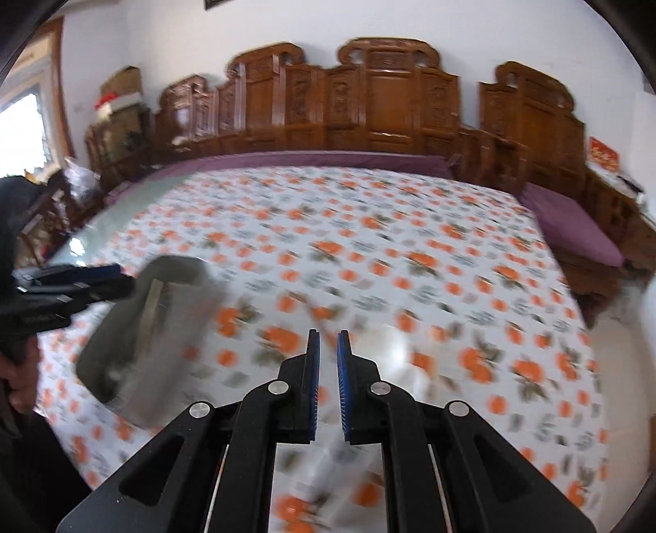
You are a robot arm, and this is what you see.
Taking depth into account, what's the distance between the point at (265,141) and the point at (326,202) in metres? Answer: About 1.067 meters
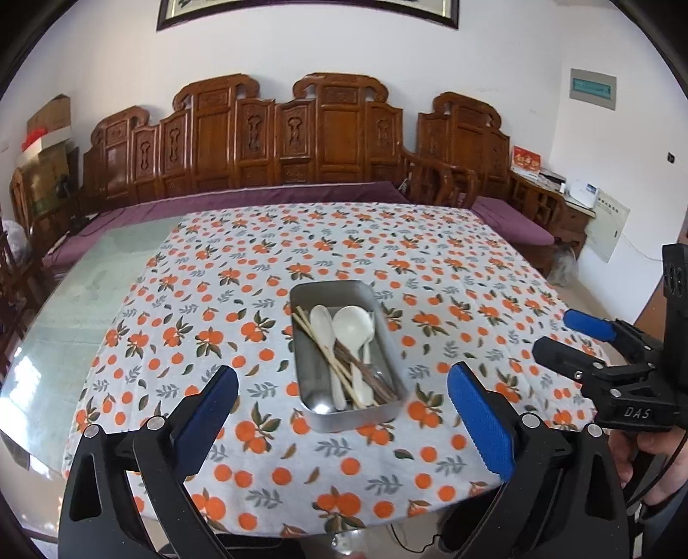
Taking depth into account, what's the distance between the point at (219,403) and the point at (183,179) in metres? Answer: About 1.568 meters
